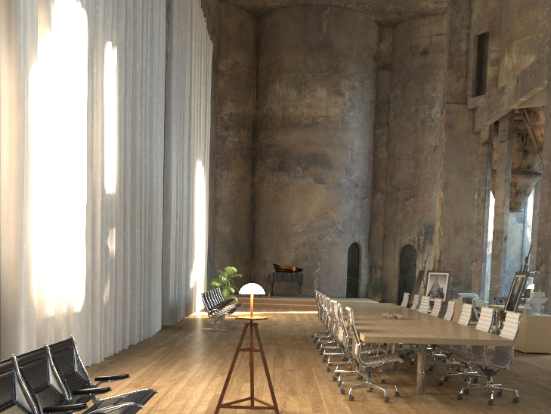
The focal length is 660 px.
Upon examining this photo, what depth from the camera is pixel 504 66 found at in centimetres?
1810

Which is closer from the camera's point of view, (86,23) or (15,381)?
(15,381)

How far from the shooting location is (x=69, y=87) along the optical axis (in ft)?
26.2

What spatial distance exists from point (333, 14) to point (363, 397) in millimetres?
22152

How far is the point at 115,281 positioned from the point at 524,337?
24.3ft

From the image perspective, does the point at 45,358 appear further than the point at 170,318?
No

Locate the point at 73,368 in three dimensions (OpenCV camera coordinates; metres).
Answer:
(-1.58, 1.25, 5.15)

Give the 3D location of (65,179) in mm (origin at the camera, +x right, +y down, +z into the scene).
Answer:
(-2281, -272, 7569)

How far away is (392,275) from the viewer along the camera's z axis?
27.5 metres

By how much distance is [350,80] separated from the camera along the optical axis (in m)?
27.3

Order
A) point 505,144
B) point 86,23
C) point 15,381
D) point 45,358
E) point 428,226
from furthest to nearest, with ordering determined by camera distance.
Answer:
point 428,226, point 505,144, point 86,23, point 45,358, point 15,381

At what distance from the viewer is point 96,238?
8976 millimetres

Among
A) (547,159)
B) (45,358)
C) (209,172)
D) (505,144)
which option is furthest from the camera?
(209,172)

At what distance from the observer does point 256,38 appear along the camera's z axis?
29.0 m

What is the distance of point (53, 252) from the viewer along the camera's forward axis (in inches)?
284

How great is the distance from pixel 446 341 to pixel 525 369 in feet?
12.7

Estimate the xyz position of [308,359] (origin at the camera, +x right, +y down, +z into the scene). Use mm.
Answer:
(525, 2415, 10430)

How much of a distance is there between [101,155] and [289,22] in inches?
776

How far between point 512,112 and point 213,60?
11.1 m

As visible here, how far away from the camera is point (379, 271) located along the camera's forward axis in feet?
92.8

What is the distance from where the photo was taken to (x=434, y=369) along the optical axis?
9.61 metres

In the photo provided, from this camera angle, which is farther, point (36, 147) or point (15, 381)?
point (36, 147)

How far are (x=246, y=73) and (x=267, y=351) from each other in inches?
734
